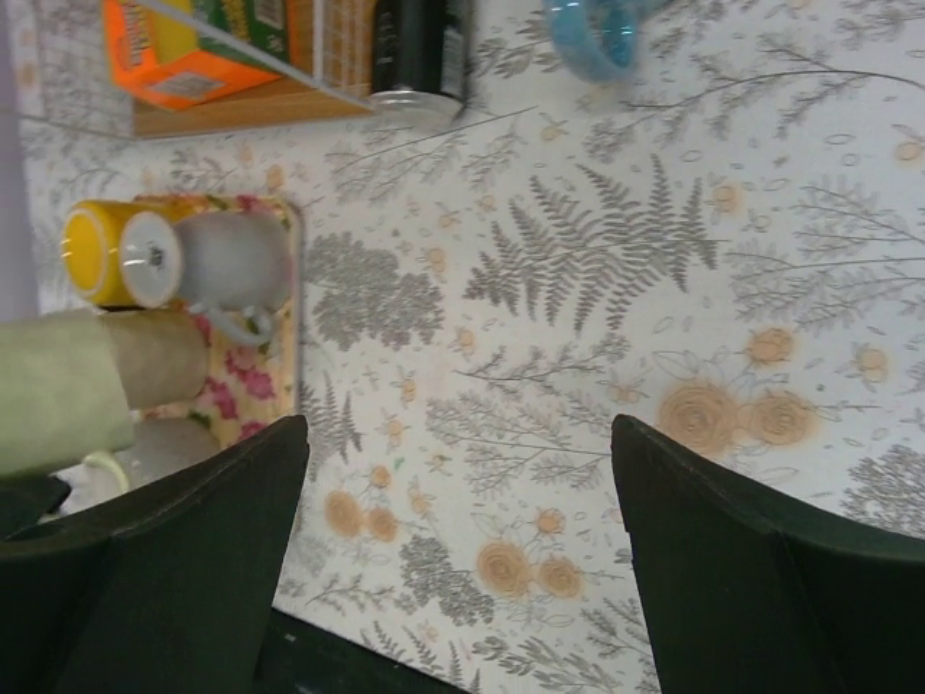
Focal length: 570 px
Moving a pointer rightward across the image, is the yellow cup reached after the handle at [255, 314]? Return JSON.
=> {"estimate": "no"}
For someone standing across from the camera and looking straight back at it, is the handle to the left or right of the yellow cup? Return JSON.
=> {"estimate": "left"}
